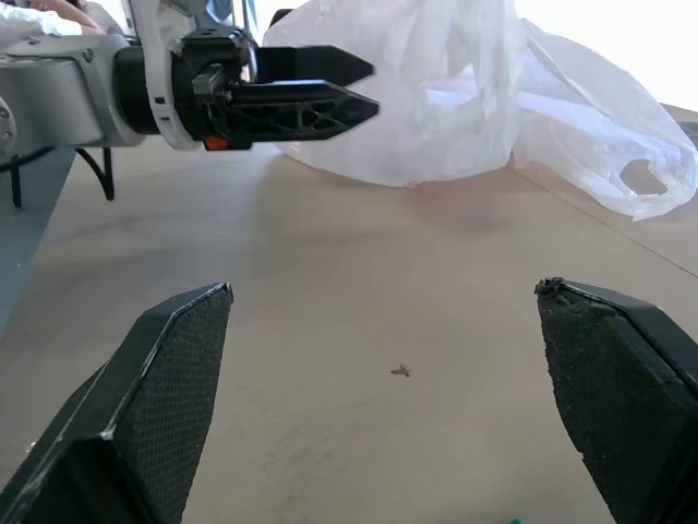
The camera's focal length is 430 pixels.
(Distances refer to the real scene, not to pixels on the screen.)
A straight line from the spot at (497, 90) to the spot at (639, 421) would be 28.8 centimeters long.
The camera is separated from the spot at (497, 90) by 30.4 centimeters.
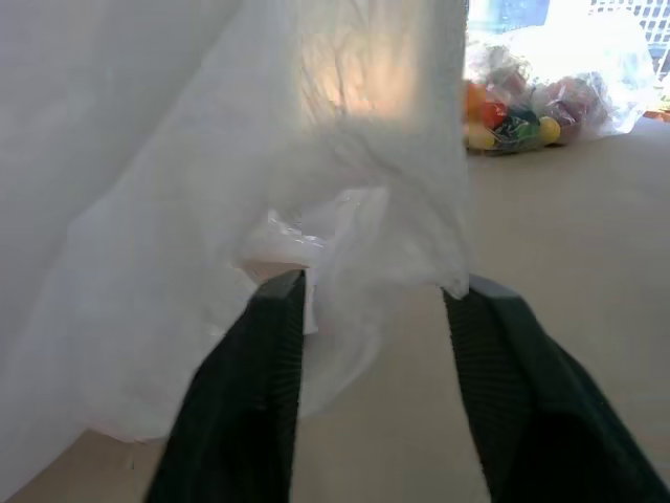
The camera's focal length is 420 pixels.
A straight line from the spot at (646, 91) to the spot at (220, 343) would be 75.5 centimeters long.
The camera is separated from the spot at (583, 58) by 59.8 centimeters.
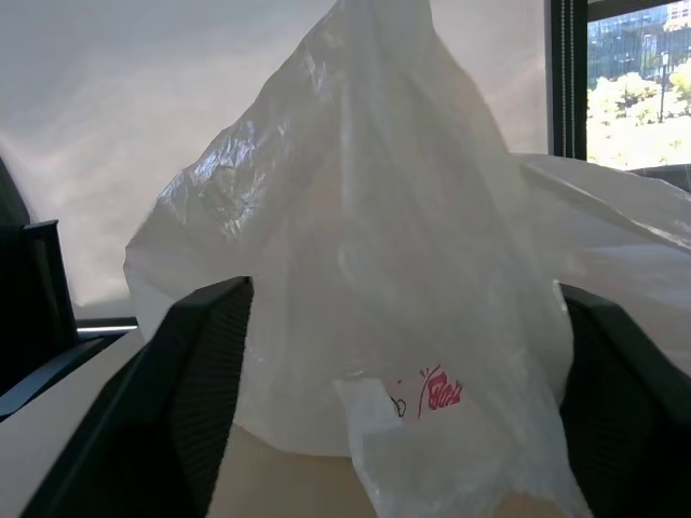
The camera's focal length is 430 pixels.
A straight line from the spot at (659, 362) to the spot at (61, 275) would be 97.6 centimeters long.
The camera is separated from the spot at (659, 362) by 6.4 centimeters.
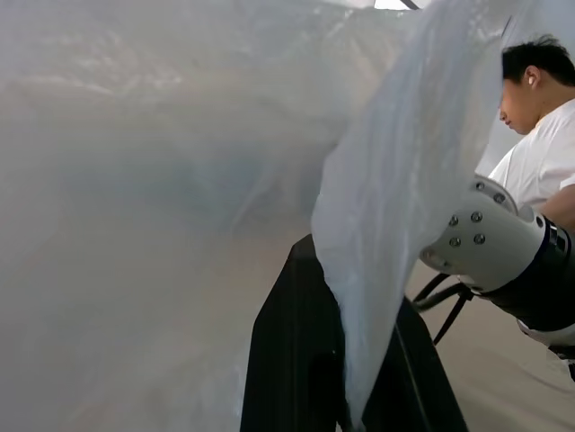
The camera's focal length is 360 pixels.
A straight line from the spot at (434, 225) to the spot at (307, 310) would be 3.0 centimeters long.
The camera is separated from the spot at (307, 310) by 6.0 centimeters.
